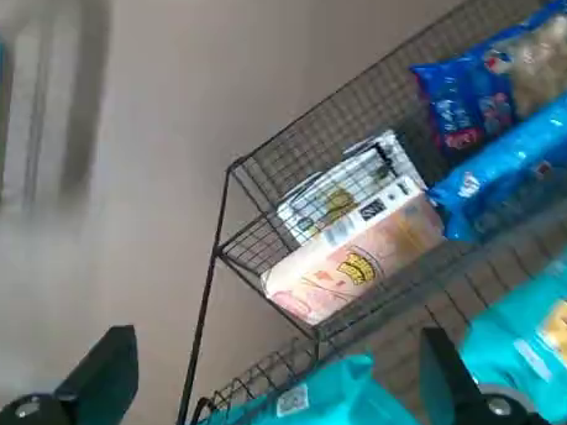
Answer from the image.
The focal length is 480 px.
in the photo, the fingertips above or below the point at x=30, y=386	above
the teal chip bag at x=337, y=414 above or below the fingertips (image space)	below
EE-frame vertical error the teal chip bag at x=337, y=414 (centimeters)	down: 6
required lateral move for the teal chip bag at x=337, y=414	right
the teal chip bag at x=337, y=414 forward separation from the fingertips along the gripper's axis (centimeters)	5
